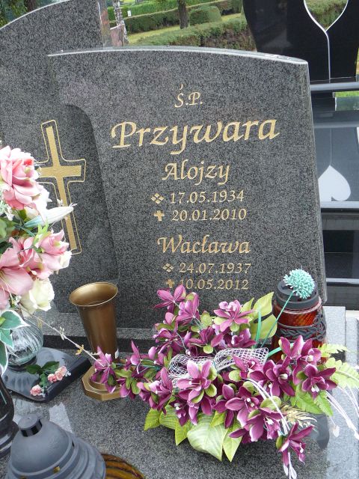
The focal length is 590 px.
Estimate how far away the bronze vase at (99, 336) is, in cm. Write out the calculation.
Opposite edges: (94, 282), (97, 399)
Physical size ≈ 32.1 cm
Size in the image = √((97 - 94)² + (399 - 282)²) = 117 px
Distance = focal length · physical size / size in the image = 590 · 32.1 / 117 = 161.9 cm
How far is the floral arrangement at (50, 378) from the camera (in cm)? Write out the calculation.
Opposite edges: (29, 373), (70, 373)
Physical size ≈ 11.5 cm
Size in the image = 70 - 29 = 41 px
Distance = focal length · physical size / size in the image = 590 · 11.5 / 41 = 165.5 cm
